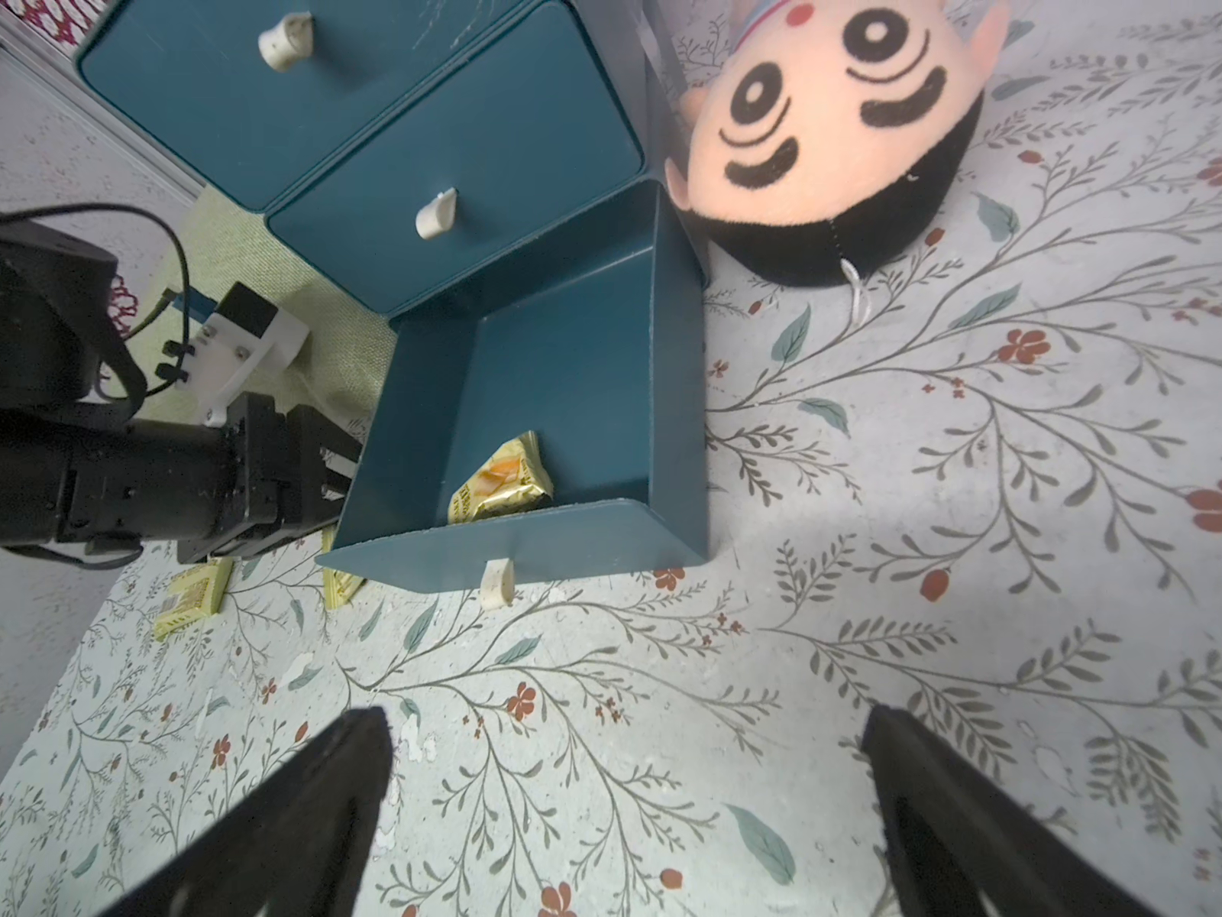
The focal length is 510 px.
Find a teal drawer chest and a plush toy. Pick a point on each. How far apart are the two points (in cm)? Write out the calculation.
Teal drawer chest: at (502, 106), depth ≈ 21.3 cm
Plush toy: at (832, 119), depth ≈ 18.9 cm
Difference across the image ≈ 12.9 cm
Depth difference = 21.3 − 18.9 = 2.4 cm
Distance = √(difference across the image² + depth difference²) = √(12.9² + 2.4²) = 13.1 cm
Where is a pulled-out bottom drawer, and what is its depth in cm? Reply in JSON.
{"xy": [557, 345], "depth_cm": 33.5}
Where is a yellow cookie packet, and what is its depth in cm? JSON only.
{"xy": [506, 485], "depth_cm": 26.9}
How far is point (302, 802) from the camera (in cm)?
7.3
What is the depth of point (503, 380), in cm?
34.7
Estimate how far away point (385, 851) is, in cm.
24.0
